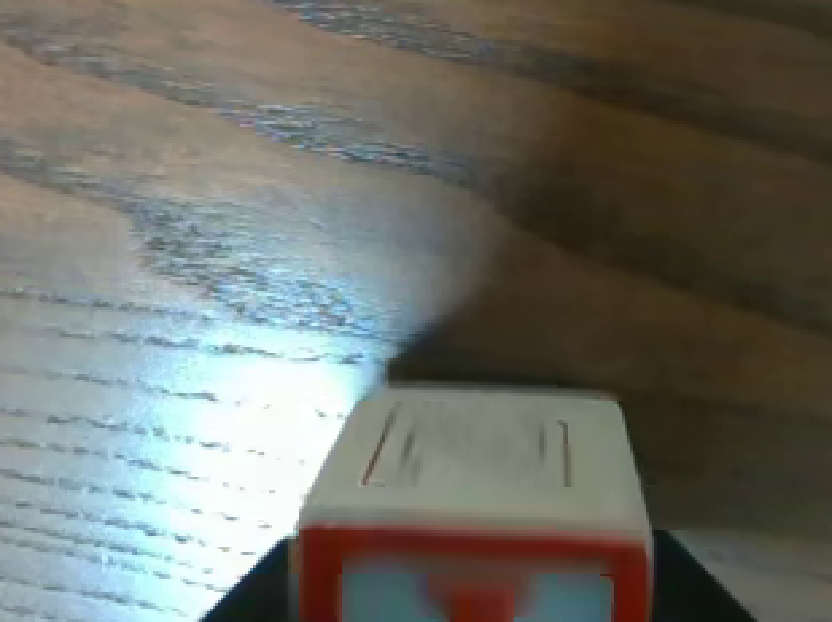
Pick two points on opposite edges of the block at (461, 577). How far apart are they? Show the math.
Real size ~ 3.0 cm
Edges: (297, 577), (650, 577)
Size in pixels = 650 - 297 = 353 px
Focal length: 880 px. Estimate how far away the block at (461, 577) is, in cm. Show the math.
Distance from the camera = focal length * real size / size in pixels = 880 * 3.0 / 353 = 7.5 cm
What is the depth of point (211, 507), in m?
0.113
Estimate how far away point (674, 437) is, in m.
0.102
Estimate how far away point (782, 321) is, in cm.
9.8
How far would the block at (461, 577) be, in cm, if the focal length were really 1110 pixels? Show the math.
Distance from the camera = focal length * real size / size in pixels = 1110 * 3.0 / 353 = 9.4 cm
